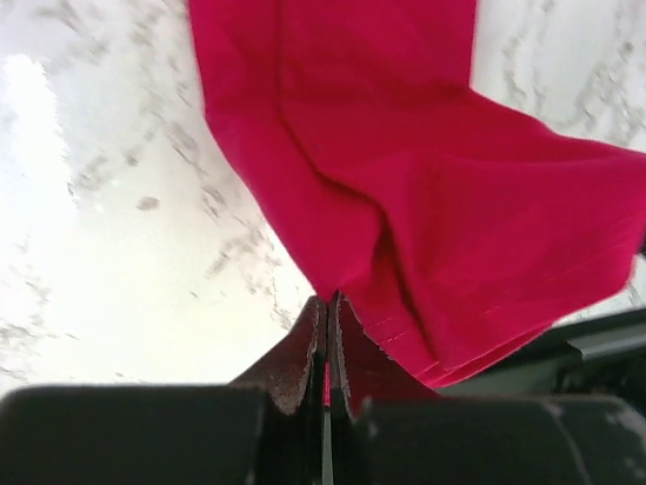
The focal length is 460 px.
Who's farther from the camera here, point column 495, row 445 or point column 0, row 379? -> point column 0, row 379
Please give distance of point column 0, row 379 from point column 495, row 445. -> 30.6cm
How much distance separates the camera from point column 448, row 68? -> 27.4cm
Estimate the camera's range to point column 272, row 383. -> 7.9cm
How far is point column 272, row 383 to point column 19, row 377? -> 25.2cm
